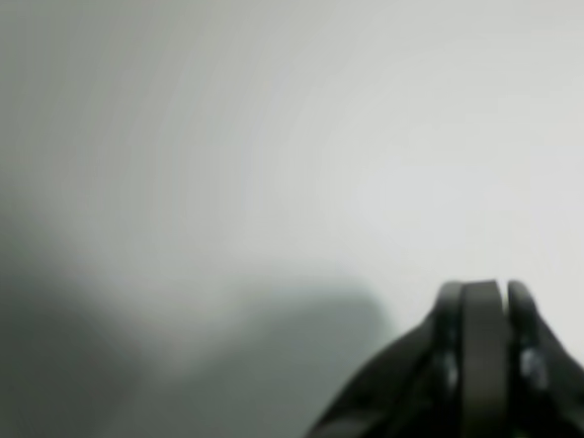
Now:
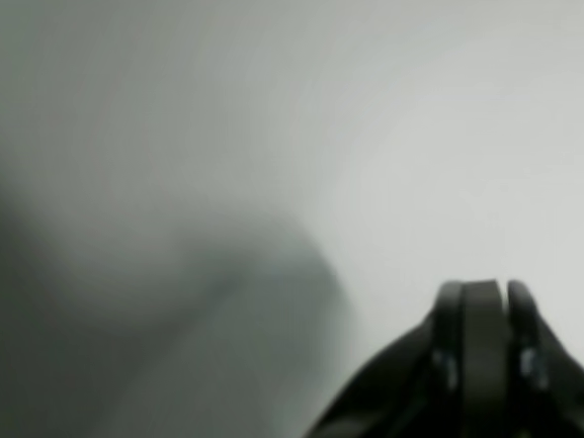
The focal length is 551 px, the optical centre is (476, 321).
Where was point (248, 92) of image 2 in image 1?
[52, 229]
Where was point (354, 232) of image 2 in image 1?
[178, 342]
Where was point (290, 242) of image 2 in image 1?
[122, 365]
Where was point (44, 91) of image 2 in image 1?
out of view
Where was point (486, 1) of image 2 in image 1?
[251, 85]
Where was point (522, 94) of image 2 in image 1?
[303, 169]
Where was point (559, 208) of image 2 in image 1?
[360, 277]
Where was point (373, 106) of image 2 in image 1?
[169, 214]
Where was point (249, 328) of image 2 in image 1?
out of view
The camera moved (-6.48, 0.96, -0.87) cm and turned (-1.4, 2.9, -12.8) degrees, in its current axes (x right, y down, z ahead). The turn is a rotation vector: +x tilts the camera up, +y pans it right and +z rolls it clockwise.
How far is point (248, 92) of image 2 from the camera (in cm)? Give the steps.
Match in image 1: (52, 229)
Lens distortion: small
Corrected for the turn = (52, 229) rotated by (1.4, -2.9, 12.8) degrees = (37, 112)
Shift in x = 37 - 248 = -211 px
Pixels from centre = 37 - 476 = -439 px
Depth = (focal length * move right - pixels from centre * move ahead) / shift = (551 * (-6.48) - (-439) * (-0.87)) / (-211) = (-3570.48 - 381.93) / (-211) = -3952.41 / (-211) = 18.7 cm
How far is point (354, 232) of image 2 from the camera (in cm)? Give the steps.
Match in image 1: (178, 342)
Lens distortion: small
Corrected for the turn = (178, 342) rotated by (1.4, -2.9, 12.8) degrees = (145, 257)
Shift in x = 145 - 354 = -209 px
Pixels from centre = 145 - 476 = -331 px
Depth = (focal length * move right - pixels from centre * move ahead) / shift = (551 * (-6.48) - (-331) * (-0.87)) / (-209) = (-3570.48 - 287.97) / (-209) = -3858.45 / (-209) = 18.5 cm
